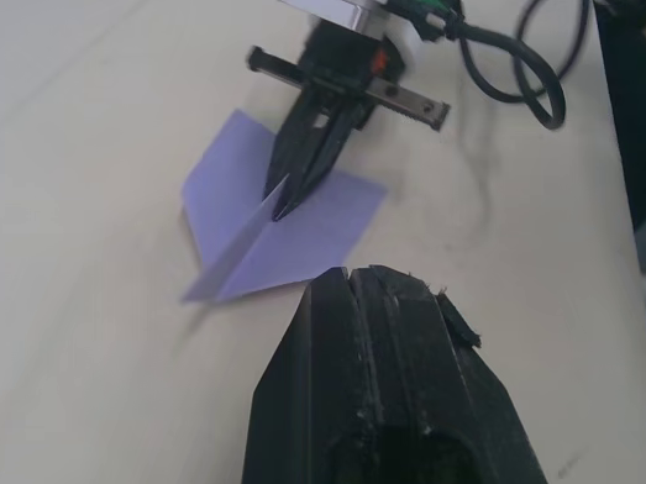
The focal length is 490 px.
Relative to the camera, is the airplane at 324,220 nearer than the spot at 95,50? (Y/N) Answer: Y.
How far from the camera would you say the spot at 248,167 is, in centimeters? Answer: 25.4 cm.
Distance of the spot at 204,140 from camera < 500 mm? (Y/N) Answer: Y.
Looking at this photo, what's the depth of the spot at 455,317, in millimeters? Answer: 74 mm.
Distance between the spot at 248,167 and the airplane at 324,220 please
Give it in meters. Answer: 0.052 m.
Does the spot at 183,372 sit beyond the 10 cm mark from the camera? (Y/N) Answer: Y.
